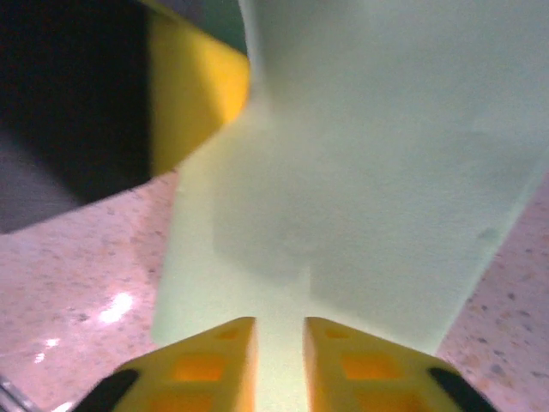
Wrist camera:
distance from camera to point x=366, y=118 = 8.7 centimeters.
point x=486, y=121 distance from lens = 7.5 centimeters.
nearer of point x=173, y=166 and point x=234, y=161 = Point x=173, y=166.
